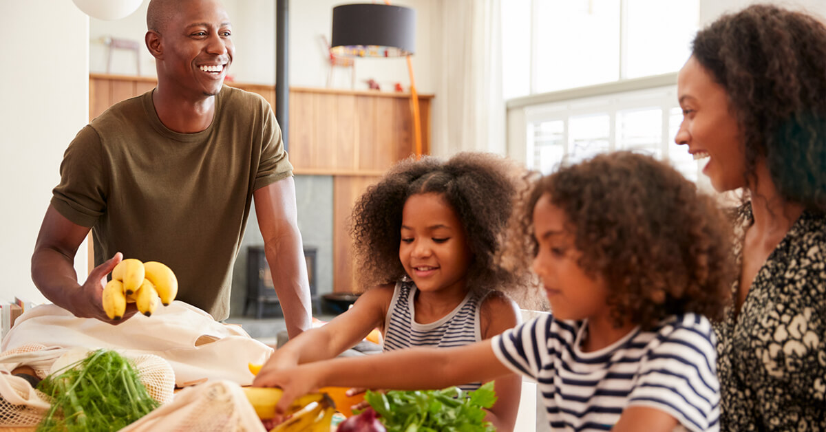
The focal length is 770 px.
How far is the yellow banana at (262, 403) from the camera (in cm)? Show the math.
Edge pixels: (243, 392), (282, 392)
Real size ≈ 4.7 cm
Size in pixels = 282 − 243 = 39 px
Depth = focal length × real size ÷ size in pixels = 770 × 4.7 ÷ 39 = 92.8 cm
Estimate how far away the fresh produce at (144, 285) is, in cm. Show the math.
Edge pixels: (102, 291), (177, 291)
Real size ≈ 11.8 cm
Size in pixels = 177 − 102 = 75 px
Depth = focal length × real size ÷ size in pixels = 770 × 11.8 ÷ 75 = 121.1 cm
